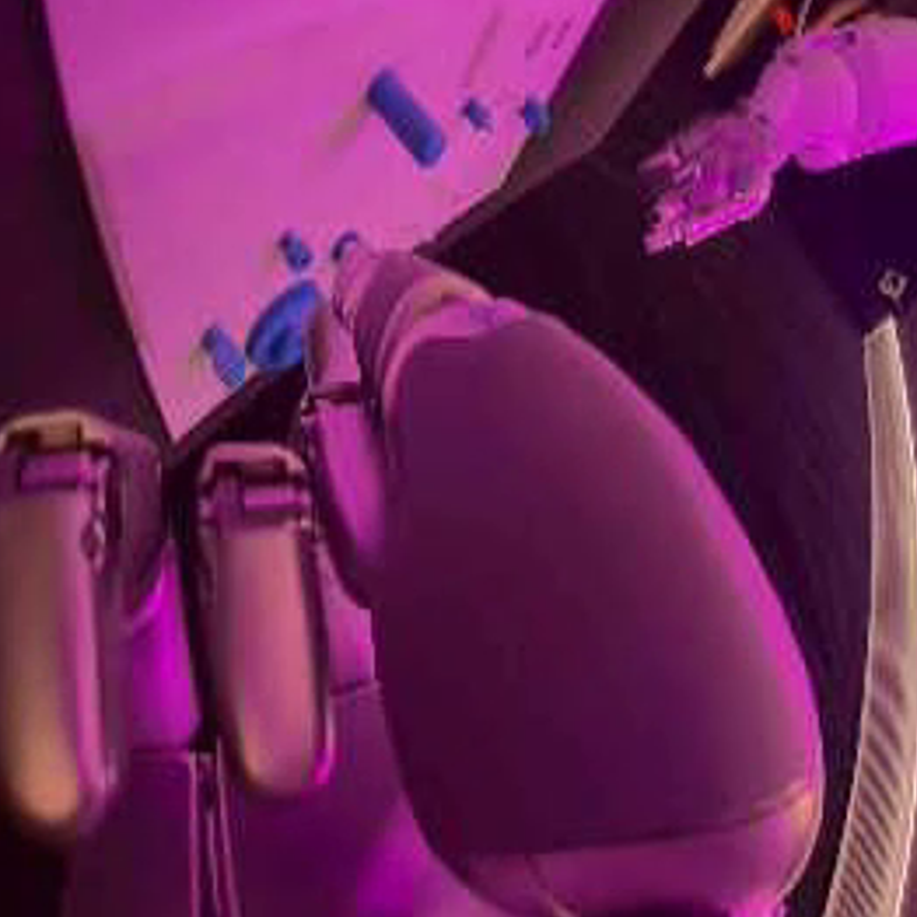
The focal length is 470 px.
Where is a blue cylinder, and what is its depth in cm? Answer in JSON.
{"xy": [425, 138], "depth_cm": 17.7}
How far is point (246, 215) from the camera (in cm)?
18.4
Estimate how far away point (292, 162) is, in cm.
18.5
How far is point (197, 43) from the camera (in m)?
0.112
